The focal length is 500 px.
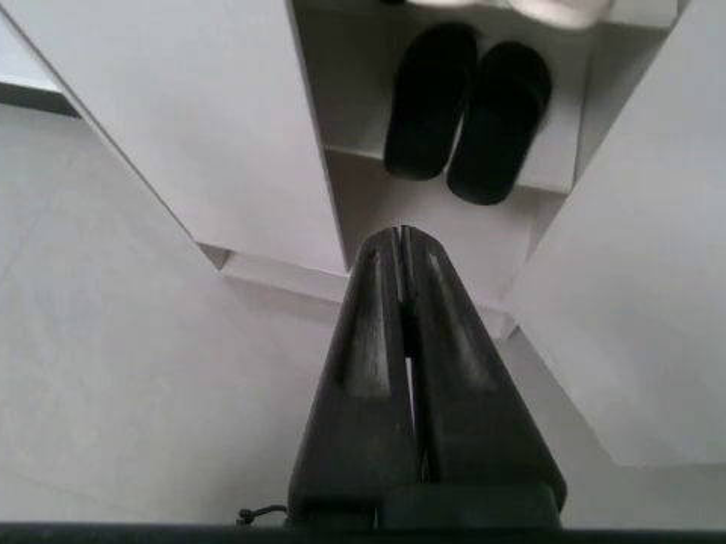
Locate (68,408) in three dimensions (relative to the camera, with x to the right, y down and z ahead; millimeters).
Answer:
(-577, 268, 966)

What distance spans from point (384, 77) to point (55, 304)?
0.85 metres

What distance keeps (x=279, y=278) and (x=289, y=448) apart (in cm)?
32.9

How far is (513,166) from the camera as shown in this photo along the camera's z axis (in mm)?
624

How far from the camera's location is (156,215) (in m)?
1.12

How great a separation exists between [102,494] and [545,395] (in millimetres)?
829

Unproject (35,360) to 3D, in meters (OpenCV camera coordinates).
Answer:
(-0.672, 0.181, 1.011)

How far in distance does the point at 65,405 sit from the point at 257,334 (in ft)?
1.31

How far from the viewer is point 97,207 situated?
3.781ft

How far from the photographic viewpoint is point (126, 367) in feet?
3.24

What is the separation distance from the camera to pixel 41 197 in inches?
46.38

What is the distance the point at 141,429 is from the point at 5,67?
2.417 ft

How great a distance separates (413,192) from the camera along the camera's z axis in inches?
35.66

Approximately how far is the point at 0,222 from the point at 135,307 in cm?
44.2

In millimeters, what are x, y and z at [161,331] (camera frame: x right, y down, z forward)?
(-414, 122, 1013)

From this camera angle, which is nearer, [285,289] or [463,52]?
[463,52]

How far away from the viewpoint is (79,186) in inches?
46.17

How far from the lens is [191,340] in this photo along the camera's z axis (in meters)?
1.00

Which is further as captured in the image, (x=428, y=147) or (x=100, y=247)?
(x=100, y=247)

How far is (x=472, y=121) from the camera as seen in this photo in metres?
0.64

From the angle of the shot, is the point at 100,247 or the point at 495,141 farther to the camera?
the point at 100,247
